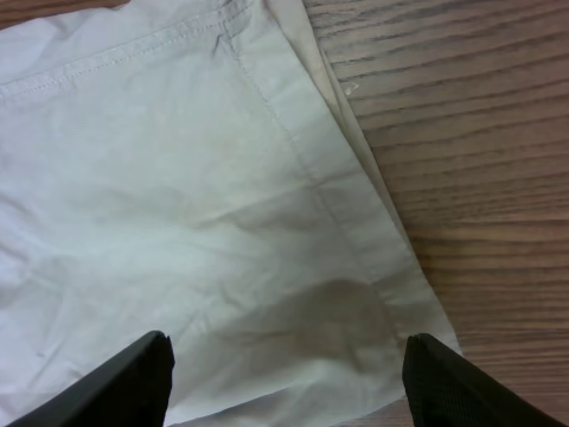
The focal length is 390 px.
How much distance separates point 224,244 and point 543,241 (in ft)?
0.612

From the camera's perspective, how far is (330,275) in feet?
0.780

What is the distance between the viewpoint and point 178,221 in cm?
24.3

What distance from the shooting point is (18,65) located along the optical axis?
0.234 meters

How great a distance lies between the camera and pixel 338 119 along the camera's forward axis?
216 millimetres

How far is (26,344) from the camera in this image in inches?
11.07

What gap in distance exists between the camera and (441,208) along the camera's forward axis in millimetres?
220

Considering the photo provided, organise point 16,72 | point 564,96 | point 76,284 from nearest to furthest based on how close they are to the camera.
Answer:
point 564,96 < point 16,72 < point 76,284

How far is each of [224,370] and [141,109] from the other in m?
0.177

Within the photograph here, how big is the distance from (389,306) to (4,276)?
0.265m

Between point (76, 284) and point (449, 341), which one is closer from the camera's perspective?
point (449, 341)

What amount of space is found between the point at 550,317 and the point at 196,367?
22.5 centimetres

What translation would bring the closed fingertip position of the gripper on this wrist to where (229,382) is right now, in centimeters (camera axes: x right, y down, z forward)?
(-3.7, 7.9, 16.4)

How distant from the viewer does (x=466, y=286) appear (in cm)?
22.8

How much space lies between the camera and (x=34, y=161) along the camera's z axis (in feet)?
0.811

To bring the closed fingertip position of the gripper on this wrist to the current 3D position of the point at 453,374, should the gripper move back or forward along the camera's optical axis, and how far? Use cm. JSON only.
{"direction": "back", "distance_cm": 2.4}

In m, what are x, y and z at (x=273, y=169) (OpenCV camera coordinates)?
(-0.007, -0.026, 0.227)

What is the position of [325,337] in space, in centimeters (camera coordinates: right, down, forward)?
(2.6, 7.9, 24.6)

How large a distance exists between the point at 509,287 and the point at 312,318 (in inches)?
4.68

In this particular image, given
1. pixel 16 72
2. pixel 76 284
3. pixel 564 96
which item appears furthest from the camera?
pixel 76 284

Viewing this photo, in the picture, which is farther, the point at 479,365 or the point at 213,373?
the point at 213,373

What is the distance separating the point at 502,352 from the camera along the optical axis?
0.234 meters

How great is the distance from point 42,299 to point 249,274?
0.153 metres

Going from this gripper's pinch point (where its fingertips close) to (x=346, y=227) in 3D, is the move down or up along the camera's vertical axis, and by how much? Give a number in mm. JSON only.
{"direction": "up", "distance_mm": 26}

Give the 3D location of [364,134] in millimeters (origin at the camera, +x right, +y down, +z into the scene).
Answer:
(45, -44, 216)

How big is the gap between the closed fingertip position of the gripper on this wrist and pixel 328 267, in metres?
0.144

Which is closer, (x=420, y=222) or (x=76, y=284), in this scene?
(x=420, y=222)
